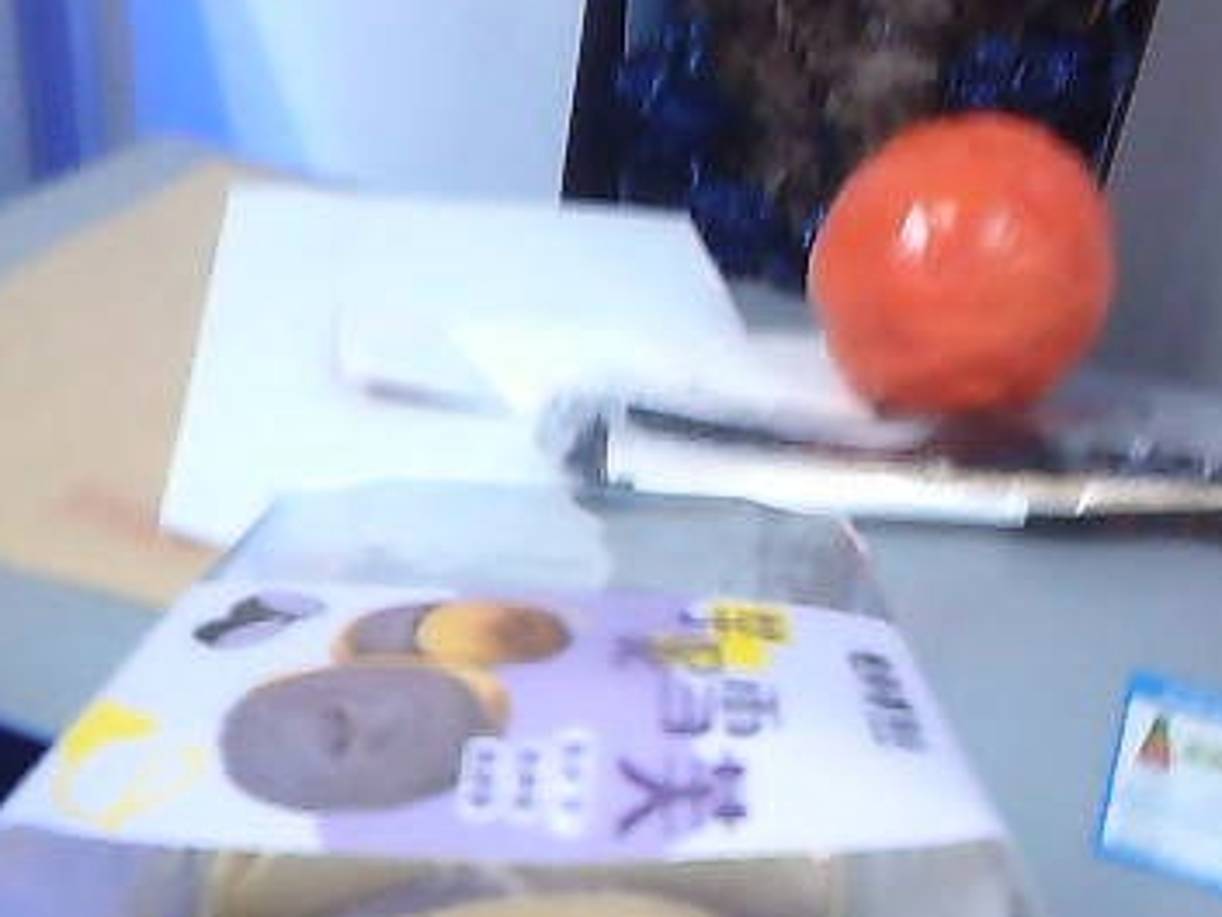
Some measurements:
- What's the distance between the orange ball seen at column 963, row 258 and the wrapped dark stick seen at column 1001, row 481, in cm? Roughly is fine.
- 6 cm.
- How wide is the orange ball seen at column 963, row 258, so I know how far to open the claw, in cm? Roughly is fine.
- 8 cm.
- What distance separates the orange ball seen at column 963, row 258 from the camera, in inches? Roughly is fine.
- 15 in.
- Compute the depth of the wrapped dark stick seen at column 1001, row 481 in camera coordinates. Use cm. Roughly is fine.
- 38 cm.
